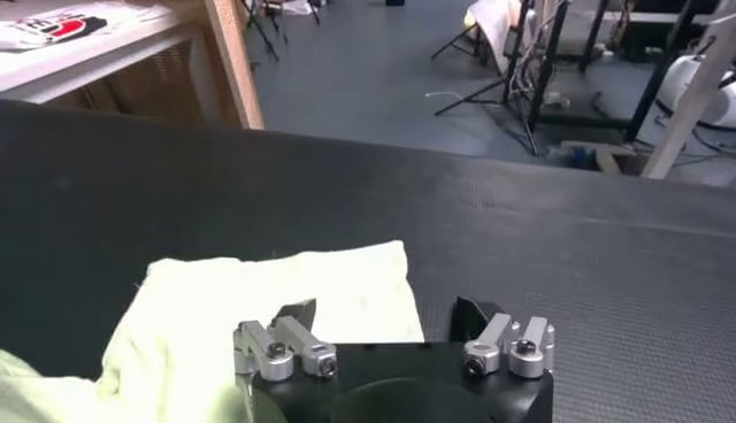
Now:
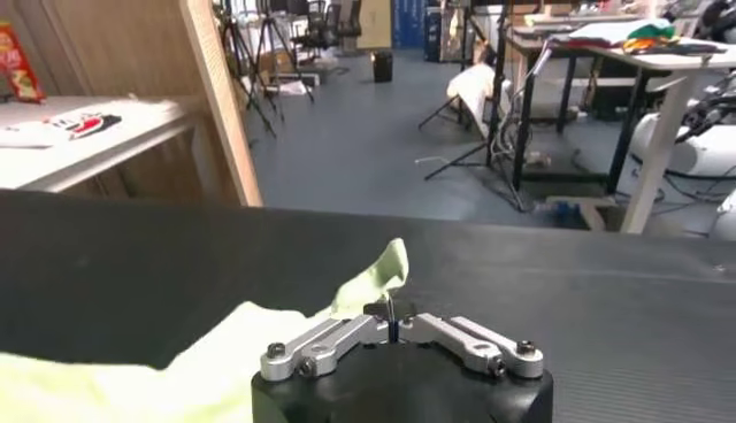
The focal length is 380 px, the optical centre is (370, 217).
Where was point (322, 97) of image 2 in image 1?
[329, 18]
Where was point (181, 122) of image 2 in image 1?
[175, 32]
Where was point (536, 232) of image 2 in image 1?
[591, 178]
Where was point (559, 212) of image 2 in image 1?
[574, 158]
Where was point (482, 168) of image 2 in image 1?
[497, 106]
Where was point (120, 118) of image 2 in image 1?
[105, 23]
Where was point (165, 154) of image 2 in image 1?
[158, 69]
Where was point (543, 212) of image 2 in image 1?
[557, 157]
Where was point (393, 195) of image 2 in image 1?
[401, 130]
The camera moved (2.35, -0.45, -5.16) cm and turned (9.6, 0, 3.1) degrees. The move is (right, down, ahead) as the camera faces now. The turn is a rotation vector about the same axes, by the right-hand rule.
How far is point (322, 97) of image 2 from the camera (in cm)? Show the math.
In image 1: (329, 18)
Lens distortion: small
With the camera's turn undone = (329, 18) rotated by (-9.6, 0, -3.1) degrees = (323, 95)
Shift in y = 95 - 97 = -2 px, too small to triangulate
Depth ≈ 430.9 cm
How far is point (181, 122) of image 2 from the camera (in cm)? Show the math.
In image 1: (175, 32)
Lens distortion: small
With the camera's turn undone = (175, 32) rotated by (-9.6, 0, -3.1) degrees = (179, 115)
Shift in y = 115 - 122 = -7 px, too small to triangulate
Depth ≈ 96.5 cm
